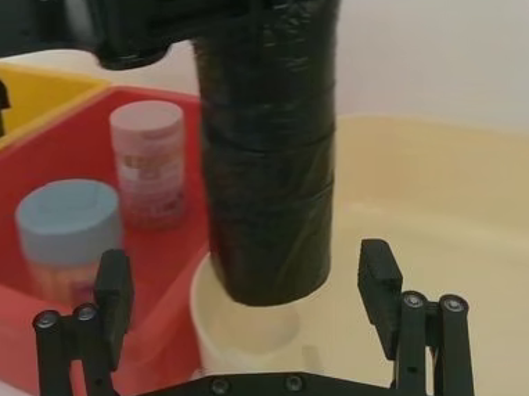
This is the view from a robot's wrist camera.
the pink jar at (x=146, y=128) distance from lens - 35 cm.
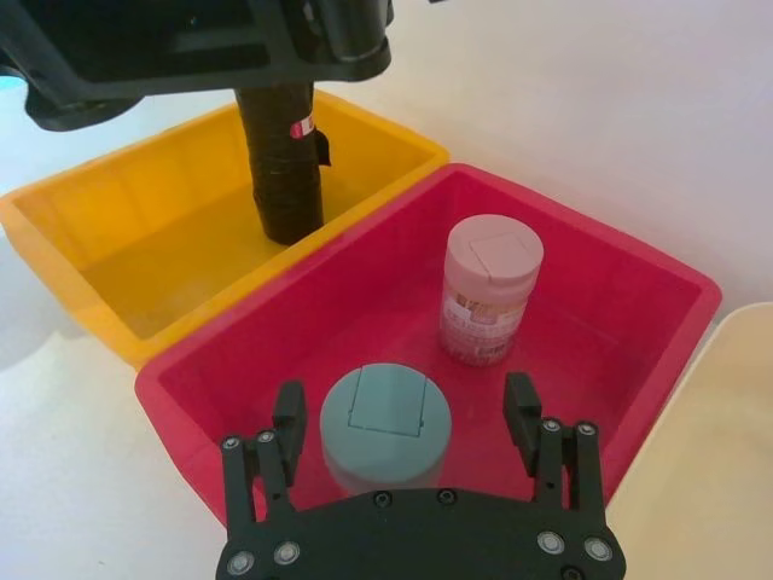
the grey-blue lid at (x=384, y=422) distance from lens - 17 cm.
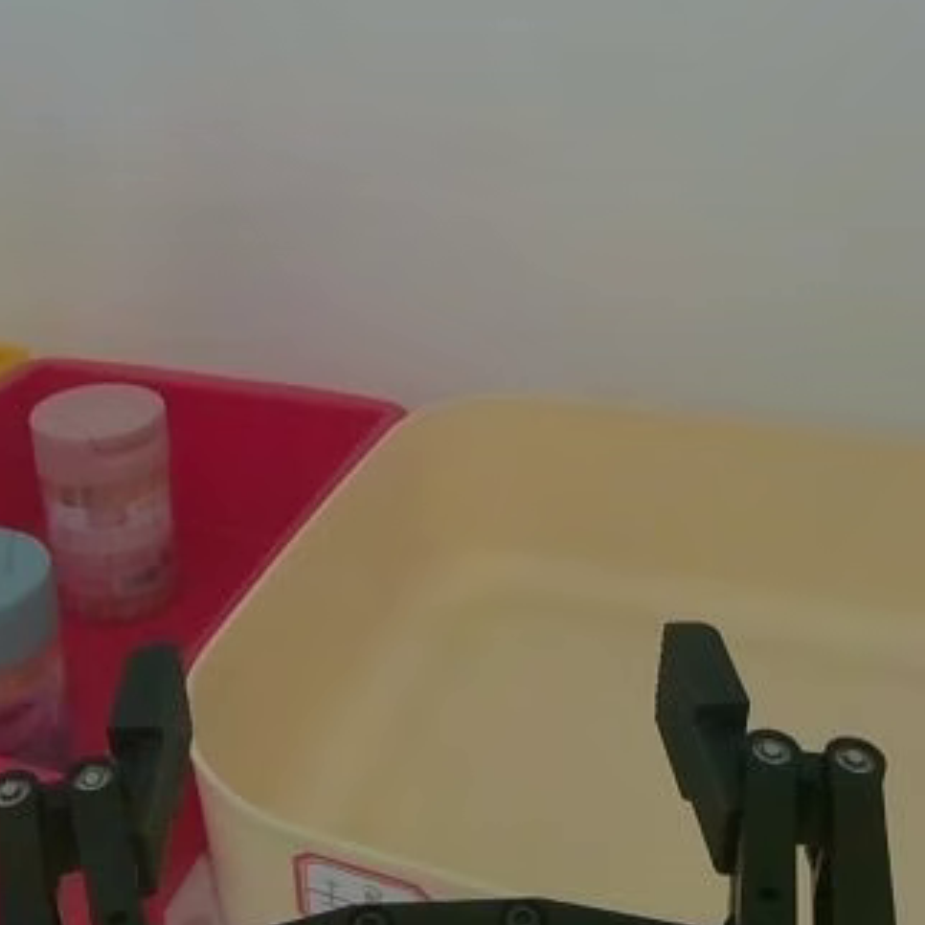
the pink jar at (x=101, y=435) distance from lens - 40 cm.
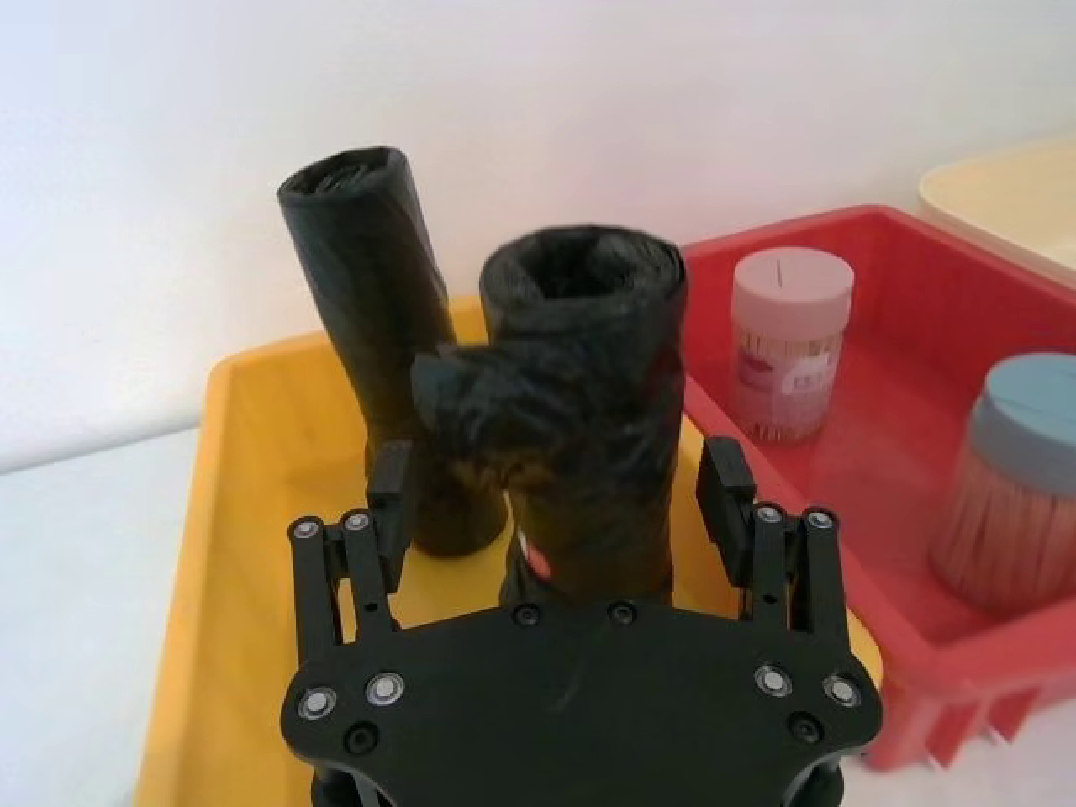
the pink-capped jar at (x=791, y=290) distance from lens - 29 cm.
